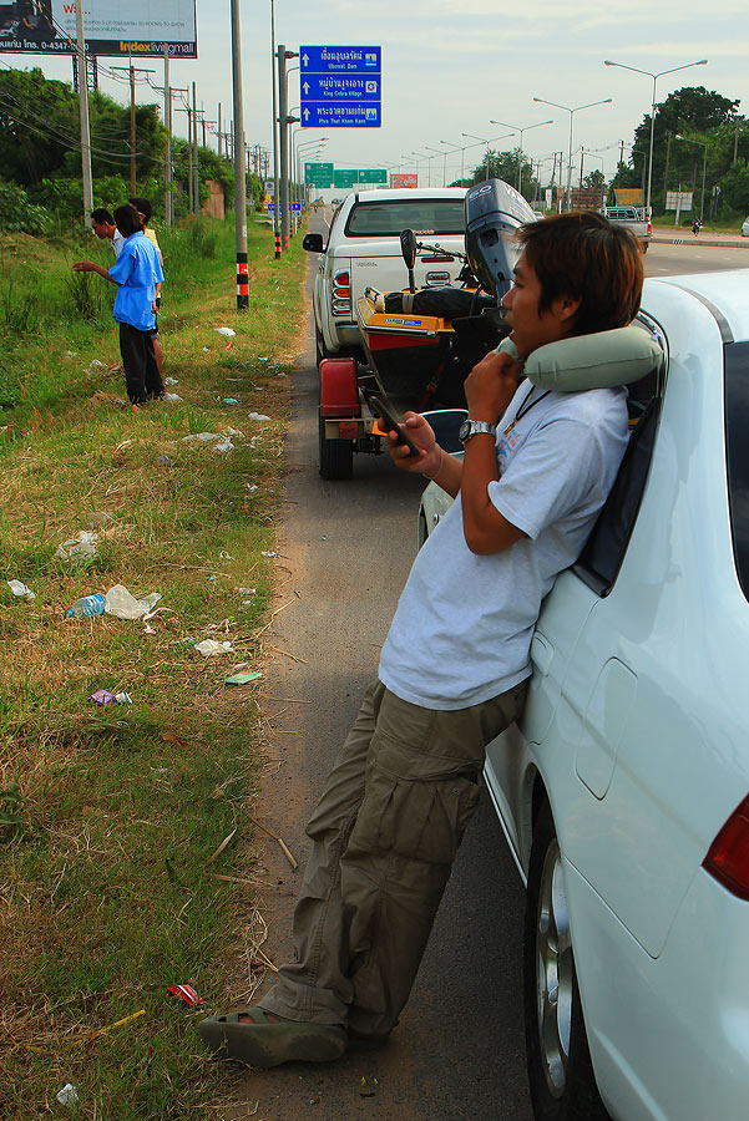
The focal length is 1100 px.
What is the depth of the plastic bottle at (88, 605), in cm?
538.7
